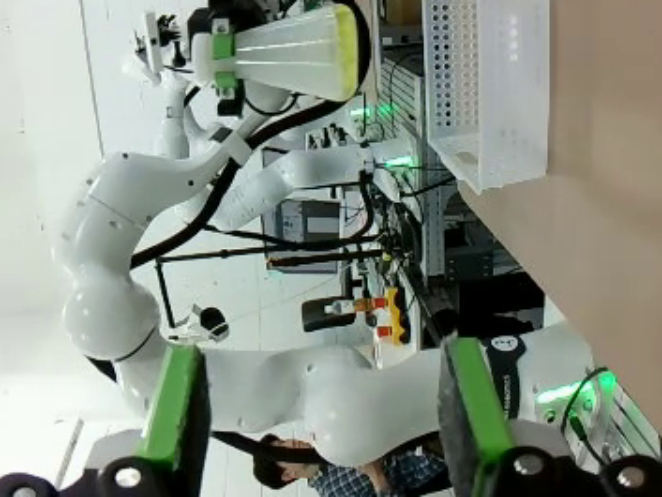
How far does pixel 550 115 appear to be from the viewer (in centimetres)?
63.0

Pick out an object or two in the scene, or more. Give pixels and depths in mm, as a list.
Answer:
- basket [492,19]: 589 mm

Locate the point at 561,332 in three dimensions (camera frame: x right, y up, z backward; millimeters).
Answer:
(313, -117, -882)

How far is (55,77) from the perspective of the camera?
151.17 inches

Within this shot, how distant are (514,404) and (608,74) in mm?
498

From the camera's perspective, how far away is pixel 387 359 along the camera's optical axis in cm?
206.5

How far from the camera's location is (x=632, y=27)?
1.481 feet

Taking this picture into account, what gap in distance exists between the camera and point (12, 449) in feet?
11.761

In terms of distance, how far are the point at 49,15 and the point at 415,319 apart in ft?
9.957

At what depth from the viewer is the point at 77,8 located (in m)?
3.677

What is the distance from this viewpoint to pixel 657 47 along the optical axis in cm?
42.3

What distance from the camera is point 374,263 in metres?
2.556

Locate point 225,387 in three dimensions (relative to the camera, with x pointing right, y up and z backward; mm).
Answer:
(-131, -177, -840)

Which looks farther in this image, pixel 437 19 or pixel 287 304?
pixel 287 304

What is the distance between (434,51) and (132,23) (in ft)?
11.331

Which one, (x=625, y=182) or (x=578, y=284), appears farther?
(x=578, y=284)

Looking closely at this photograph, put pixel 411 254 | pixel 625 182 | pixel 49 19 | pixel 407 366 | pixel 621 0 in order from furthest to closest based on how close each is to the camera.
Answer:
1. pixel 49 19
2. pixel 411 254
3. pixel 407 366
4. pixel 625 182
5. pixel 621 0

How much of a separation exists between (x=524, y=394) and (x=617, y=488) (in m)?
0.806
